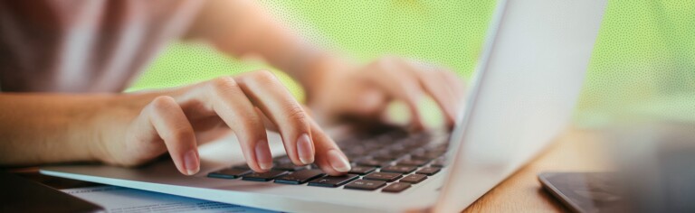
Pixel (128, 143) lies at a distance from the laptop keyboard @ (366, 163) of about 12.9cm.
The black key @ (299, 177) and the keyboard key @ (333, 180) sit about 1.9cm from each other.
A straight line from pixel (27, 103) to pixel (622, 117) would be 35.8cm long.
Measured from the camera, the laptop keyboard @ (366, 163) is 37.4cm away.
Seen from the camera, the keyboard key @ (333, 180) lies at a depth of 31.7cm.
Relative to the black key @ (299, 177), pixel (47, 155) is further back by 10.4cm.
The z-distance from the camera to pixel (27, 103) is 44.9cm.
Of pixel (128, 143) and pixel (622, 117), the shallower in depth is pixel (622, 117).
